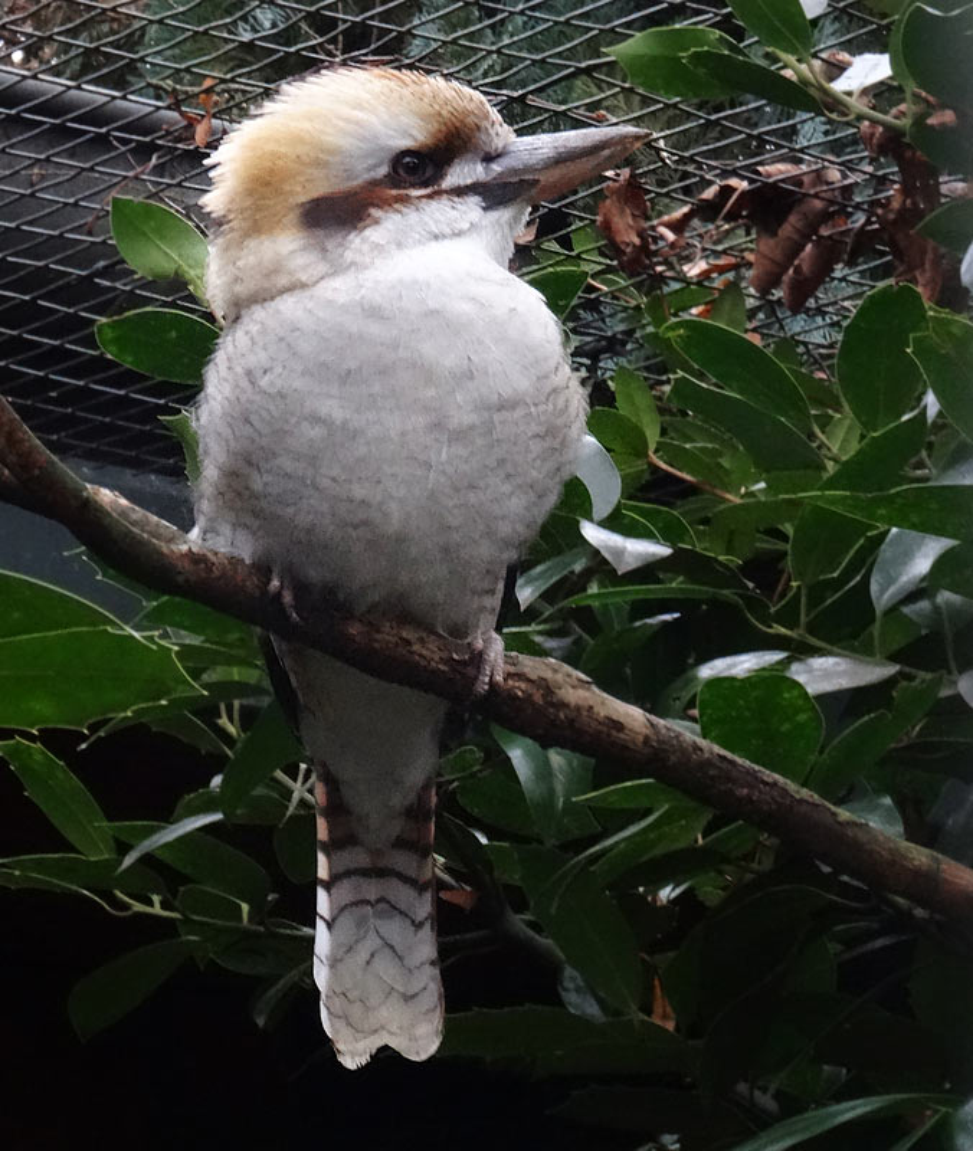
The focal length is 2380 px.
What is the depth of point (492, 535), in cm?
82.9
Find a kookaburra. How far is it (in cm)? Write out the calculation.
Location: (383, 456)
Endpoints: (361, 1061), (390, 75)
Size in pixels = √((390 − 361)² + (1061 − 75)²) = 986 px
Actual size ≈ 35.0 cm
Distance from the camera = focal length × actual size ÷ size in pixels = 2380 × 35.0 ÷ 986 = 84.5 cm
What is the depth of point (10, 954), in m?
1.18
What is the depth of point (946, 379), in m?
0.70
